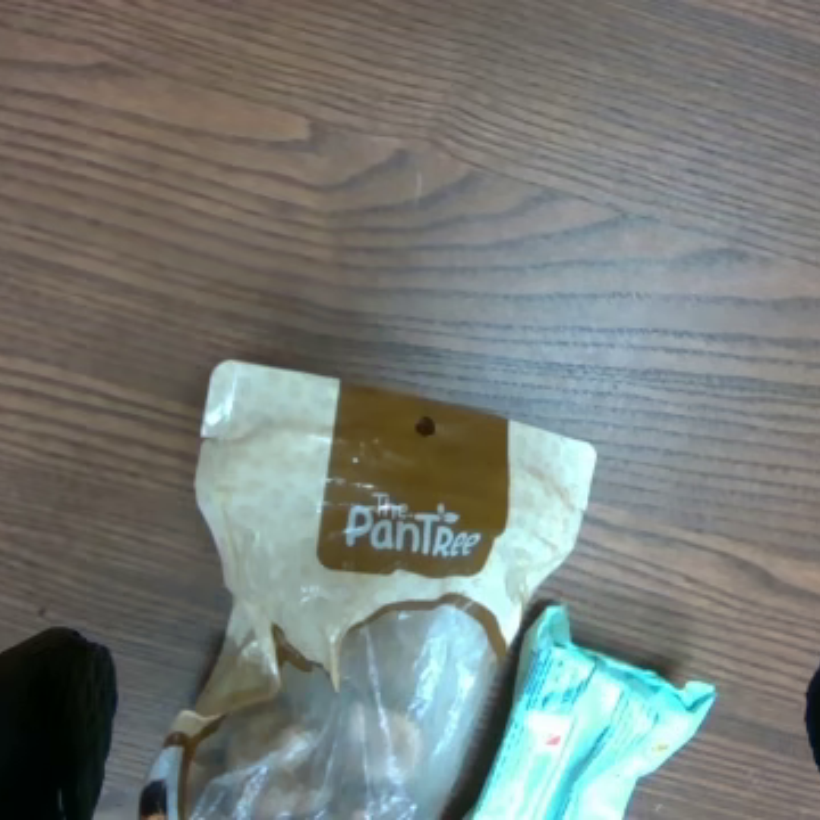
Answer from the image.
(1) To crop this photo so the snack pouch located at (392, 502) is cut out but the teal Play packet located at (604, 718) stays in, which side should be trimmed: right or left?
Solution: left
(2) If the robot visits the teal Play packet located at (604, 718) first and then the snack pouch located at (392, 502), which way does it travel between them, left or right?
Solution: left
